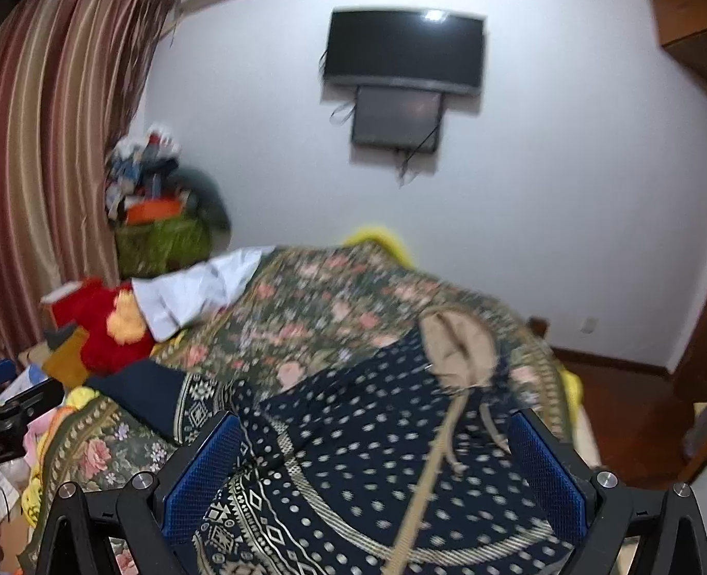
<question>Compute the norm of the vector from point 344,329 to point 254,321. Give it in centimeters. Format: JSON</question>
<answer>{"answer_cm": 19.9}</answer>
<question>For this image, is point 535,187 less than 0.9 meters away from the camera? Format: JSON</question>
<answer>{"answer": false}</answer>
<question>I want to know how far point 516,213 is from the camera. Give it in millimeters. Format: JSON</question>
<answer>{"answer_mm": 1381}</answer>
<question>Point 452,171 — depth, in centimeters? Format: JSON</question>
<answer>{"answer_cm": 139.6}</answer>
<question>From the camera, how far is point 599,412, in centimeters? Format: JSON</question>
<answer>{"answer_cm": 112.5}</answer>
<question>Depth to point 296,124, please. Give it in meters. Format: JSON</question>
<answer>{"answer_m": 1.488}</answer>
